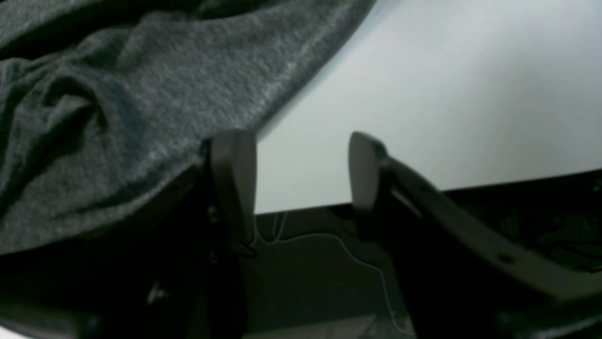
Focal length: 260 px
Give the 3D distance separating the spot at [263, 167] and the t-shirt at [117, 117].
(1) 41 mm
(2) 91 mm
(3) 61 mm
2
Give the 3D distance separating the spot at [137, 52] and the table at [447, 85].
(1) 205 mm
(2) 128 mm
1
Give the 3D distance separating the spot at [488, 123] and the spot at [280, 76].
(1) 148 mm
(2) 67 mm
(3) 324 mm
1
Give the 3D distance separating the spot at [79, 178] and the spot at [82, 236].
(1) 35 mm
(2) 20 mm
1
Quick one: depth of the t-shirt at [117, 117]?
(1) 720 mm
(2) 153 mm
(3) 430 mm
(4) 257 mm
2
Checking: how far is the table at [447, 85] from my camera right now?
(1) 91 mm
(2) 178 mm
2
